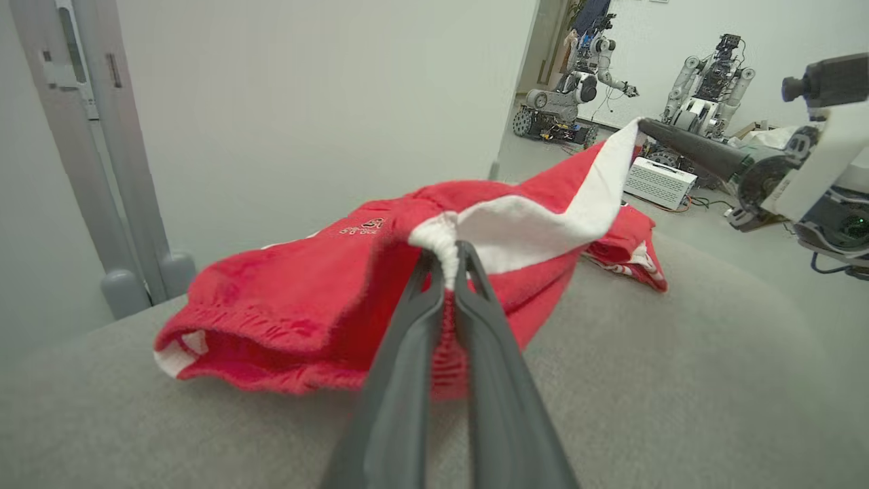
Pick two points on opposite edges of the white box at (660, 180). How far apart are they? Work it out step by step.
Physical span: about 19.8 cm
Edge pixels: (653, 201), (666, 165)
Span in pixels = sqrt((666 - 653)^2 + (201 - 165)^2) = 38 px
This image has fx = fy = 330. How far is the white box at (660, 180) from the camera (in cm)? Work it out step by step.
Distance from the camera = focal length * physical span / span in pixels = 330 * 19.8 / 38 = 171.9 cm
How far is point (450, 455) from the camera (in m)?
0.17
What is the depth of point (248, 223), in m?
0.55
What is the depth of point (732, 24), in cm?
233.8
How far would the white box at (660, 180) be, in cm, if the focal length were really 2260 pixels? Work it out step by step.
Distance from the camera = focal length * physical span / span in pixels = 2260 * 19.8 / 38 = 1177.6 cm
